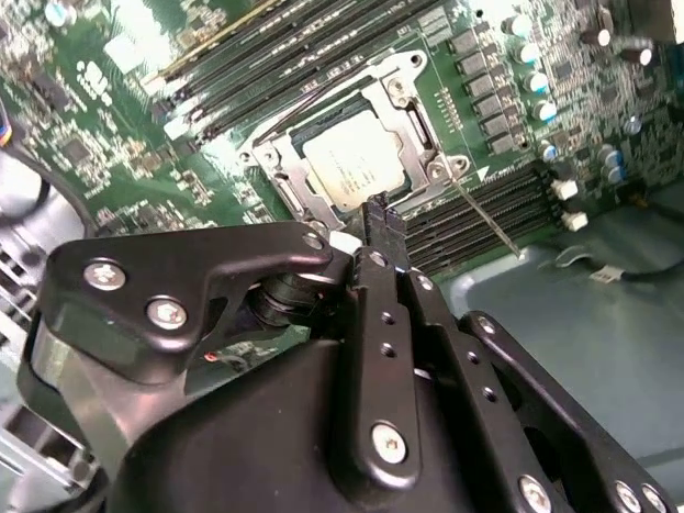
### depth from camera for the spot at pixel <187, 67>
I'd estimate 19.3 centimetres.

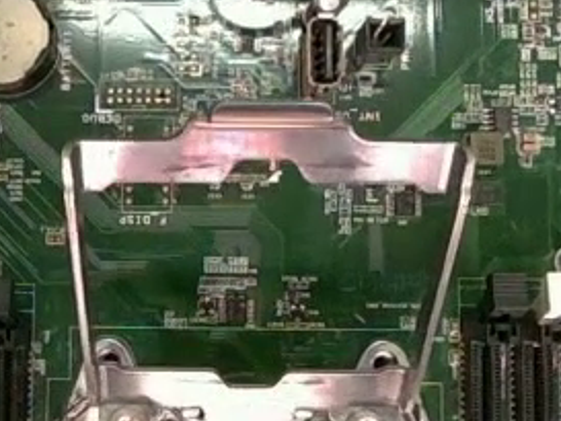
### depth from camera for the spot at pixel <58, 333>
I'd estimate 16.2 centimetres.

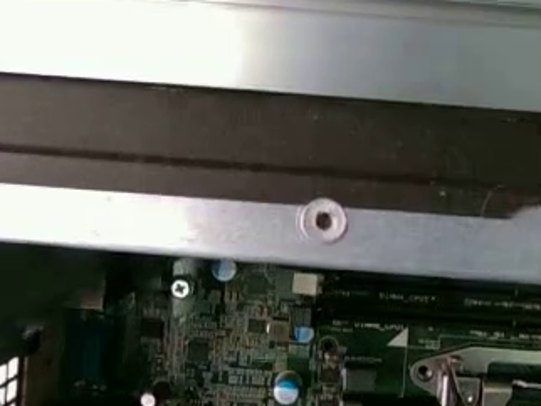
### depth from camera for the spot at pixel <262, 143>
I'd estimate 7.1 centimetres.

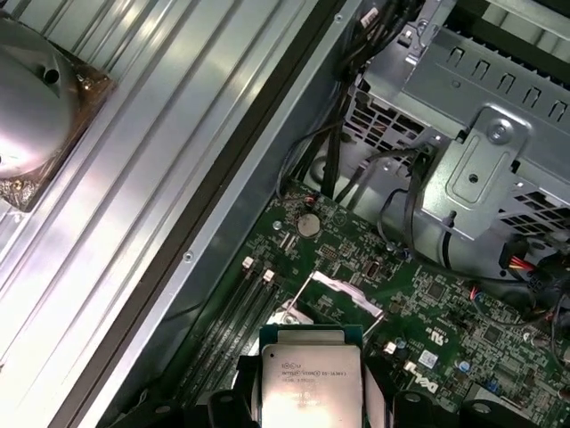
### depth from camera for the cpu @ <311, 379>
I'd estimate 14.2 centimetres.

